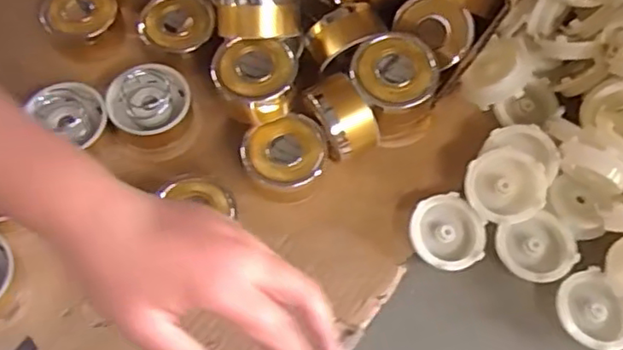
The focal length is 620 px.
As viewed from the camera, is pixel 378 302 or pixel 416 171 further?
pixel 416 171

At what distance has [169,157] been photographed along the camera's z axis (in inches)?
20.57

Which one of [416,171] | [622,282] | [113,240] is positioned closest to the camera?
[113,240]

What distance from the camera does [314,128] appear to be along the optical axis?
1.654ft

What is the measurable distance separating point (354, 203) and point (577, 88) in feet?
0.697

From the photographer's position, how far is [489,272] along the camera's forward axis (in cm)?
48.4

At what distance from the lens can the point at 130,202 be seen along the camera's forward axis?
1.049 ft

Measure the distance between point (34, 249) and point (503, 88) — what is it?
388mm

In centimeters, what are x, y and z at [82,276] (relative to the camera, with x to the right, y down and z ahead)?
(-11.6, 5.2, 31.3)

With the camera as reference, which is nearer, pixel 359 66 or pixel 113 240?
pixel 113 240

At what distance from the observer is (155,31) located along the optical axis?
0.544 m

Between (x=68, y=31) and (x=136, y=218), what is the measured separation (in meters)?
0.299

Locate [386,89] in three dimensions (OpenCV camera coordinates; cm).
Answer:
(5.7, -6.5, 47.6)

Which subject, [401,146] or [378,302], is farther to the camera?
[401,146]

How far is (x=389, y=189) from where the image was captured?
0.514m

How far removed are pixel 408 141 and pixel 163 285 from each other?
28.0 cm

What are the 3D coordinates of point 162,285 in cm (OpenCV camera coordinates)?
(-7.5, 5.6, 31.2)

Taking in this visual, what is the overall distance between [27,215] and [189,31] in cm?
26.5

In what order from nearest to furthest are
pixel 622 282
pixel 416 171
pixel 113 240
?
1. pixel 113 240
2. pixel 622 282
3. pixel 416 171

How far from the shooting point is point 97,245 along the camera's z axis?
30.8 centimetres

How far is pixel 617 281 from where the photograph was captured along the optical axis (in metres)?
0.457

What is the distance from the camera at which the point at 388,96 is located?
1.556 ft

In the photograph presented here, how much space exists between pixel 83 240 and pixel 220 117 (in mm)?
251
